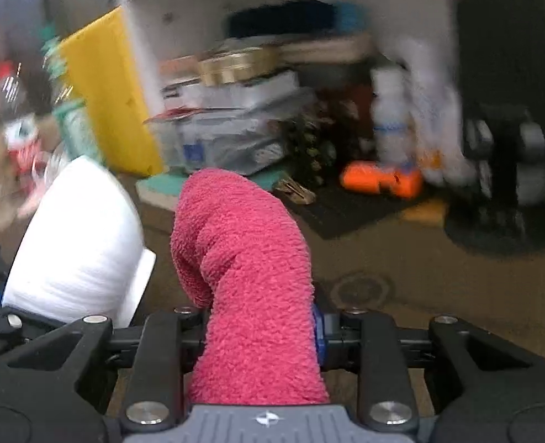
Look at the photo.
| measured depth of the spot at pixel (28, 189) | 590 millimeters |
| the spot at pixel (264, 107) z-depth | 367 millimeters |
| farther from camera (the pink cloth at (248, 272) vs the spot at pixel (16, 315)) | the spot at pixel (16, 315) |
| the pink cloth at (248, 272) → the spot at pixel (264, 107) length | 288 millimeters |
| the spot at pixel (380, 207) camera depth | 319 millimeters |
| deeper object, the spot at pixel (154, 55) vs the spot at pixel (339, 202) | the spot at pixel (154, 55) |
